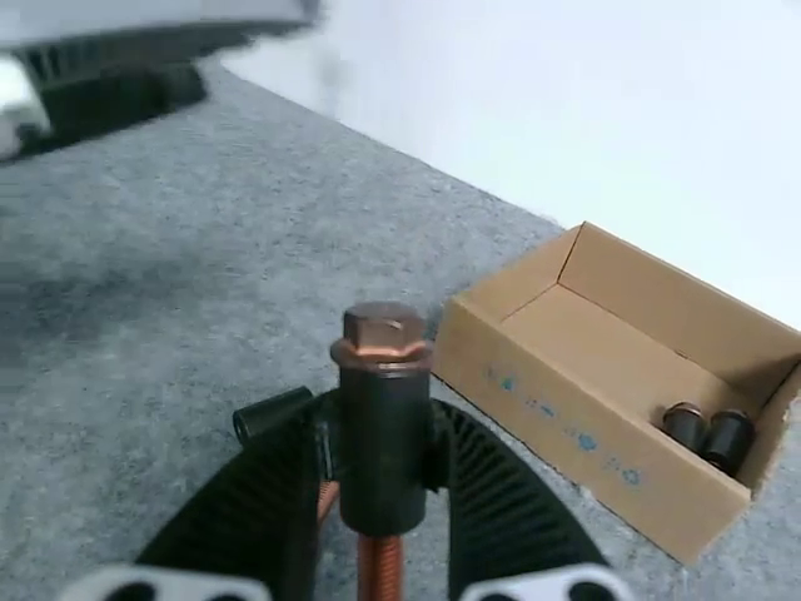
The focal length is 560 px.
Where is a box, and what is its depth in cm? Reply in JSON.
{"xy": [573, 344], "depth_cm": 34.7}
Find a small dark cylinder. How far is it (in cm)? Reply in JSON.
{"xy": [682, 420], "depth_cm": 28.4}
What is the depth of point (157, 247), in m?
0.349
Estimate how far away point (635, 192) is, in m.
0.441
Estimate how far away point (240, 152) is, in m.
0.480
